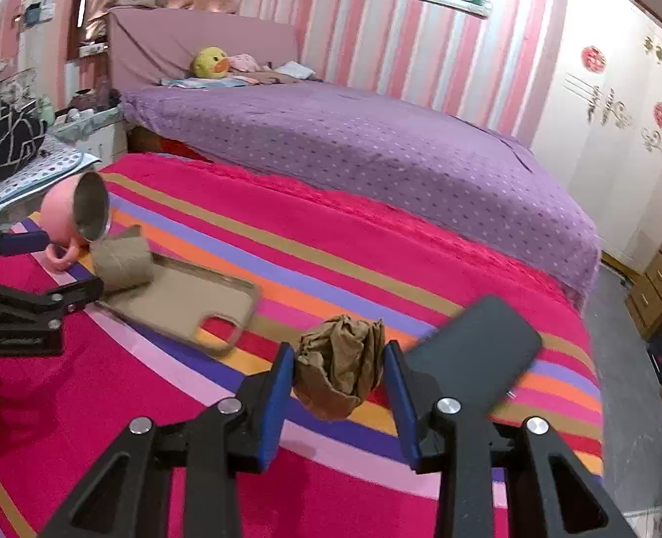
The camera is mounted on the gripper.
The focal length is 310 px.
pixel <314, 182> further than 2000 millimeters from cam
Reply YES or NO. NO
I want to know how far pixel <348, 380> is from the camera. 115 millimeters
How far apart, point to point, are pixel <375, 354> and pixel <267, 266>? 181 millimeters
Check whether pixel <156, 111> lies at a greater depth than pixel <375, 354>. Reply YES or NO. YES
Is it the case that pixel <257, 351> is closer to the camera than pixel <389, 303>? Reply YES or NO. YES
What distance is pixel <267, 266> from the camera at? 277 millimeters
